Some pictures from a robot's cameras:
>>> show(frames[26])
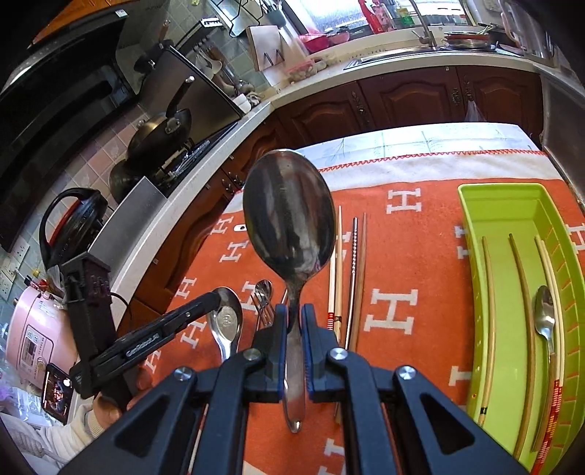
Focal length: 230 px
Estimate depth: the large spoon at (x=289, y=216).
About 10.4 cm.
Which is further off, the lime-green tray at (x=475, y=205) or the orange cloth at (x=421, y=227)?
It would be the orange cloth.
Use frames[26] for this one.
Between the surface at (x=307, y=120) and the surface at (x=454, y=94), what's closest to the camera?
It's the surface at (x=454, y=94).
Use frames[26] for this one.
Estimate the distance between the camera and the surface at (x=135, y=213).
Estimated at 41.4 cm.
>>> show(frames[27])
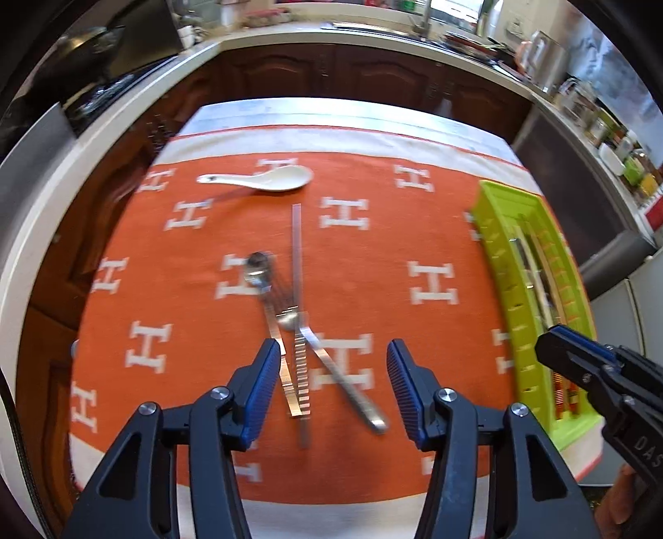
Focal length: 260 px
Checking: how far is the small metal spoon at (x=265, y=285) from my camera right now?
21.6 cm, roughly.
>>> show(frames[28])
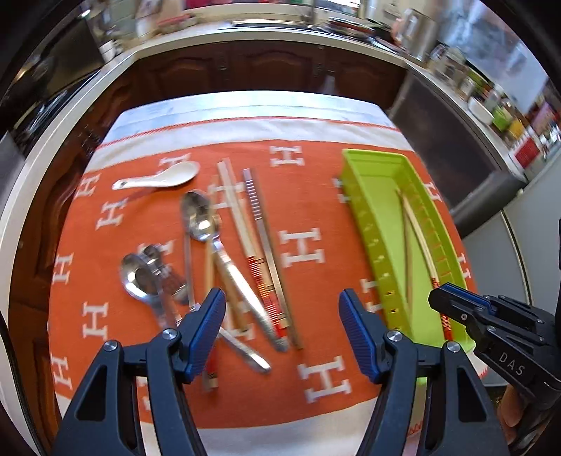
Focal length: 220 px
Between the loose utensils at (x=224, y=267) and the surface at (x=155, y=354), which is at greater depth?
The loose utensils at (x=224, y=267) are farther.
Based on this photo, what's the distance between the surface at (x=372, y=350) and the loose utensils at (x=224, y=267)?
That's roughly 18.0 cm.
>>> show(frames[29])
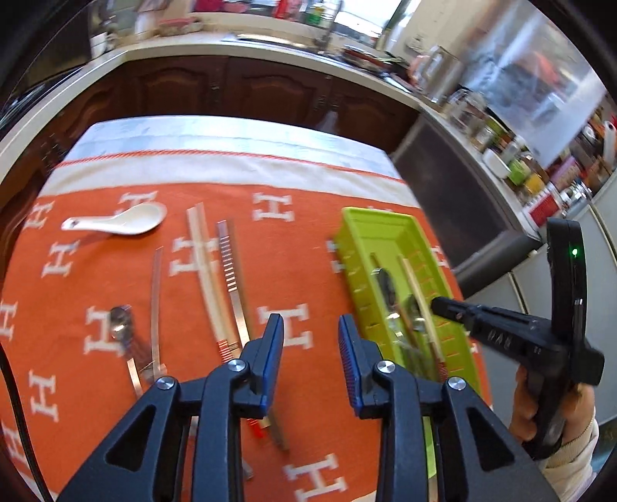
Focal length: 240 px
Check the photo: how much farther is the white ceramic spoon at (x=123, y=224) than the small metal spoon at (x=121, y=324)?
Approximately 4.3 cm.
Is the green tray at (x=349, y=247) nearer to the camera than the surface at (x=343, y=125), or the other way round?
The green tray at (x=349, y=247) is the nearer one.
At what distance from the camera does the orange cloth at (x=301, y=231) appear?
I'd estimate 28.2 cm.
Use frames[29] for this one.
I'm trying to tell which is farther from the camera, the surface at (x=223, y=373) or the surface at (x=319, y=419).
Probably the surface at (x=319, y=419).
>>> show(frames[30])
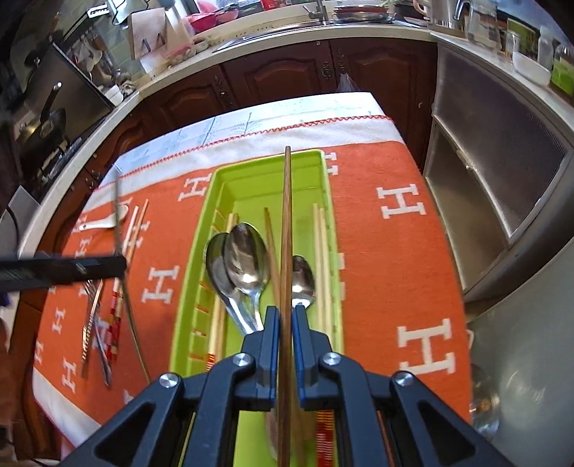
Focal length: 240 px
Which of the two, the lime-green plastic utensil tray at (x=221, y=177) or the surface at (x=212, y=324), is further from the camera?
Probably the lime-green plastic utensil tray at (x=221, y=177).
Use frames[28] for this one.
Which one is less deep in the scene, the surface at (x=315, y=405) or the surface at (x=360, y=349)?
The surface at (x=360, y=349), by the look of it.
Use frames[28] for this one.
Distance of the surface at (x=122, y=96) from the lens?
It's about 44.5 cm away.
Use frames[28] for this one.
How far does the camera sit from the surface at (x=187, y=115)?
The surface at (x=187, y=115) sits about 35.1 cm away.
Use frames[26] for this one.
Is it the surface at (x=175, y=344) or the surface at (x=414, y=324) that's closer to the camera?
The surface at (x=414, y=324), it seems.
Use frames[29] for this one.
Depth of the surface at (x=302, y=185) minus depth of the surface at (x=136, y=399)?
19.4 cm, approximately.
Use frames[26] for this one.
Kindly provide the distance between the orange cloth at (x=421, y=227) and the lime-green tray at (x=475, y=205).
Somewhere around 7.2 cm.
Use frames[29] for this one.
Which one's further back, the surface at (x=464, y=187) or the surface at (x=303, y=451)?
The surface at (x=464, y=187) is farther.
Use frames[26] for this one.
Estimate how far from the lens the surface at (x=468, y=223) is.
It's 14.8 cm away.
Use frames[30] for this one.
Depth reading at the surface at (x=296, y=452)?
Approximately 11.2 cm.
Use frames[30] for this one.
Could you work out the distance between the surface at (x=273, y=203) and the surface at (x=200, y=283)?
Approximately 11.9 cm.
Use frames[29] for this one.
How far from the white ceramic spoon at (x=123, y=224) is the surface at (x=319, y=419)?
About 27.5 cm, straight-line.
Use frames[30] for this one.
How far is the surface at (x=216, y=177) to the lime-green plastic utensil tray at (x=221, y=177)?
Close to 1.1 cm.
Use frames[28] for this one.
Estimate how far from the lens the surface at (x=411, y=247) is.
About 26.0 cm from the camera.
